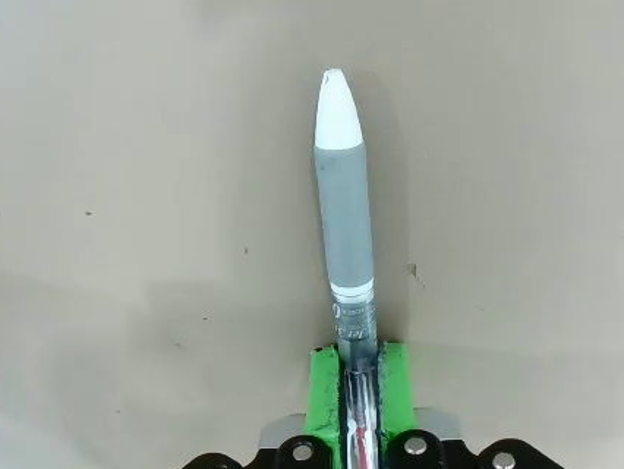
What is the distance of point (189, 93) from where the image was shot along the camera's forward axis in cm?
11.9

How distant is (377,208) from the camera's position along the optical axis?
0.127 meters

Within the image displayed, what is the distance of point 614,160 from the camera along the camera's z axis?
0.112 meters

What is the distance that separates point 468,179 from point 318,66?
0.142 ft

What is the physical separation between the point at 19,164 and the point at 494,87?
125 mm

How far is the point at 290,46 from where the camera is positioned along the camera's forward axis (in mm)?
111

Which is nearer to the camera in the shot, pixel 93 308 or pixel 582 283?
pixel 582 283

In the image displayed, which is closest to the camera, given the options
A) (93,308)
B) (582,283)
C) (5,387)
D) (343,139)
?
(343,139)

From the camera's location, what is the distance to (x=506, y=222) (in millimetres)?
124

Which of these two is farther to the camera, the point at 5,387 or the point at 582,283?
the point at 5,387

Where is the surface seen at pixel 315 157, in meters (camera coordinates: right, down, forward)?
(0.001, -0.017, 0.113)

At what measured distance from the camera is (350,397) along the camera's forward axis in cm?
13.4

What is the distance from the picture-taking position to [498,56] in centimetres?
10.6

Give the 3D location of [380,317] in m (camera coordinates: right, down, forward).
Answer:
(0.018, 0.022, 0.142)

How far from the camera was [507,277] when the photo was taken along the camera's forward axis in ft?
0.431

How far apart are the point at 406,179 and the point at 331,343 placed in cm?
5.4

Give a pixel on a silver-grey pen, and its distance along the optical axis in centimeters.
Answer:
(343,194), 11.5 centimeters

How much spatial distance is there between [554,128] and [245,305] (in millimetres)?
93
